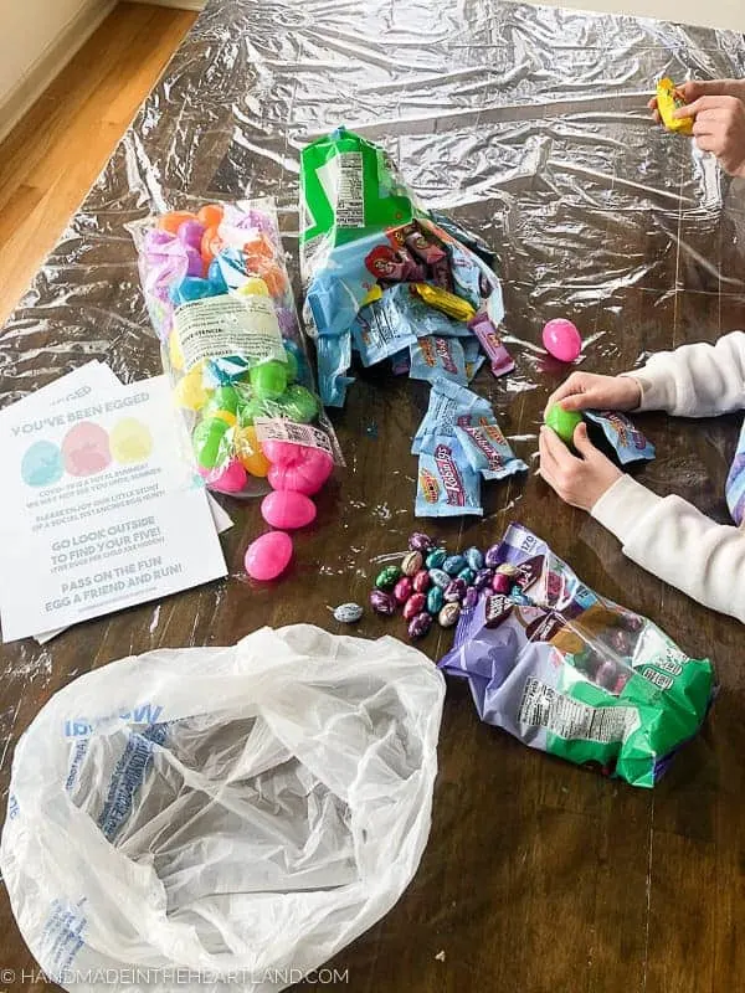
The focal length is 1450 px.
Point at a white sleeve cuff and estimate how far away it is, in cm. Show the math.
Pixel: (625, 507)
Edge pixels: (604, 526), (646, 487)
Size in the image = √((646 − 604)² + (526 − 487)²) = 57 px
Actual size ≈ 5.9 cm
Distance = focal length × actual size / size in the image = 1450 × 5.9 / 57 = 150.1 cm
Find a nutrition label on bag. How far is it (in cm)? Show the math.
Pixel: (574, 715)
Edge pixels: (520, 703), (633, 730)
Size in the image = √((633 − 520)² + (730 − 703)²) = 116 px
Actual size ≈ 10.6 cm
Distance = focal length × actual size / size in the image = 1450 × 10.6 / 116 = 132.5 cm
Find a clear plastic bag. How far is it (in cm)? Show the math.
Pixel: (231, 339)
Edge pixels: (194, 205), (266, 490)
Size in the image = √((266 − 194)² + (490 − 205)²) = 294 px
Actual size ≈ 31.5 cm
Distance = focal length × actual size / size in the image = 1450 × 31.5 / 294 = 155.4 cm
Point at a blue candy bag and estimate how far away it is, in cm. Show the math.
Pixel: (446, 480)
Edge pixels: (436, 435), (453, 516)
Size in the image = √((453 − 436)² + (516 − 435)²) = 83 px
Actual size ≈ 8.8 cm
Distance = focal length × actual size / size in the image = 1450 × 8.8 / 83 = 153.7 cm
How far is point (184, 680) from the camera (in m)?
1.33
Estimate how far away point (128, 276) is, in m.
1.73
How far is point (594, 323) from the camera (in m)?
1.69
